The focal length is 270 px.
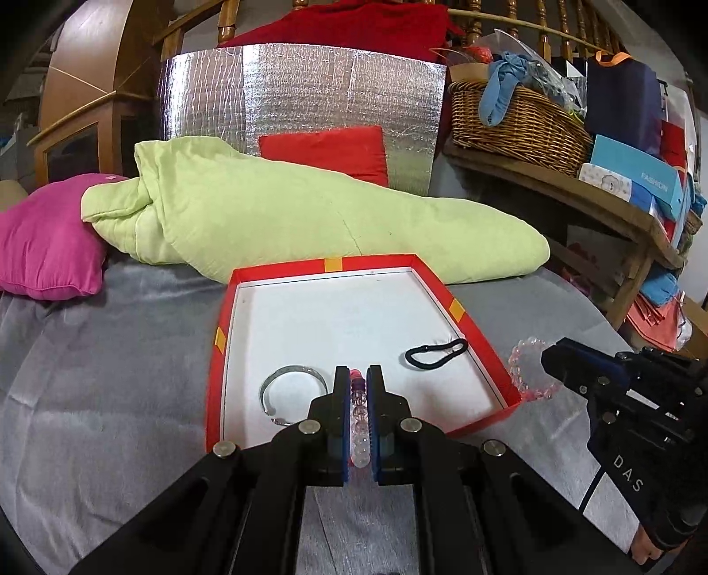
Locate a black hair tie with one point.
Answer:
(435,351)

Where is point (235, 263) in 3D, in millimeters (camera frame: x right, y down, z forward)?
(-159, -54, 339)

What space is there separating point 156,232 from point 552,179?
0.803m

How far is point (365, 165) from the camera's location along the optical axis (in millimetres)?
792

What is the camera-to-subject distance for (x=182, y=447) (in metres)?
0.171

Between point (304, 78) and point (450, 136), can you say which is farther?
point (450, 136)

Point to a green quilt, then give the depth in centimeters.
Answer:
(310, 221), 34.8 centimeters

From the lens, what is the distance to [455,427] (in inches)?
8.25

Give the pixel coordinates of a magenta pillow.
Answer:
(44,247)

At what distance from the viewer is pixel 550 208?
0.753 m

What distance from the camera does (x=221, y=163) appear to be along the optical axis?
340mm

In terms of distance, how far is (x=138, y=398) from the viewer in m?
0.198

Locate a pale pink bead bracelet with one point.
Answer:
(527, 371)

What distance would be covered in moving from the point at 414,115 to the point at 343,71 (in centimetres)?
29.4

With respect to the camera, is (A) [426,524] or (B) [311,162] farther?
(B) [311,162]

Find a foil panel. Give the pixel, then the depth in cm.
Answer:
[300, 98], 69.0 cm

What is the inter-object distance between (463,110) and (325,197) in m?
0.638

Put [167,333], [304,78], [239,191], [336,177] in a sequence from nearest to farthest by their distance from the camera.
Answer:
[167,333] < [239,191] < [336,177] < [304,78]

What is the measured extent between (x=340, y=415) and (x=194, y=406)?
19.6 cm

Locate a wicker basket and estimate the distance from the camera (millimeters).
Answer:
(517, 128), 511 millimeters

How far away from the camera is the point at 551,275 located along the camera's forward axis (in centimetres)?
50.2

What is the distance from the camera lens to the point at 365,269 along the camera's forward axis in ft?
1.275

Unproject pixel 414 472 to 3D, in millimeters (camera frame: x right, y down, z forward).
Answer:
(17, 48, 66)
